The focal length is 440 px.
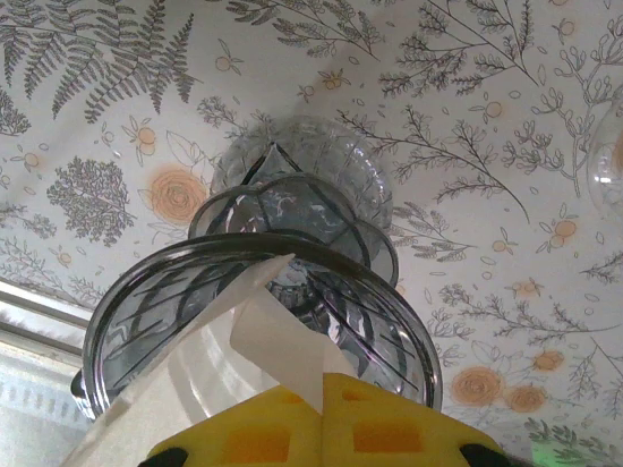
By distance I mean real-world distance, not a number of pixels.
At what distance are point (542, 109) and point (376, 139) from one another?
9.7cm

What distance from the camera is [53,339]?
1.147 ft

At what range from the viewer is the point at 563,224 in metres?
0.282

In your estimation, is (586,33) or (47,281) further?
(47,281)

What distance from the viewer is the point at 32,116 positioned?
27.6cm

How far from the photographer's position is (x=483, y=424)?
35.6 centimetres

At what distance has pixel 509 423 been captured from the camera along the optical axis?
354mm

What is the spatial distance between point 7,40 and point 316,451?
30.3 centimetres

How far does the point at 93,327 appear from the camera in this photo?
12.5 centimetres

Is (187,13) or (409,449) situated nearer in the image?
(409,449)

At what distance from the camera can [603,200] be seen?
0.273 m

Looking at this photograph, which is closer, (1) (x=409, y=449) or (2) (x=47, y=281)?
(1) (x=409, y=449)

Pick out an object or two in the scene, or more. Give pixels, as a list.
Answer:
- coffee filter (216, 368)

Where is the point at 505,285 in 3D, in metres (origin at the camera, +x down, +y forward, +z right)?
(0.035, 0.302, 0.134)

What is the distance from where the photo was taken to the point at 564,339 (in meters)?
0.318

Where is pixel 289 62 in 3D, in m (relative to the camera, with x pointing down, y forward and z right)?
(-0.098, 0.253, -0.013)

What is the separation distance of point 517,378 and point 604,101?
20.5 centimetres

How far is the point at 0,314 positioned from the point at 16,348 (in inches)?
1.25
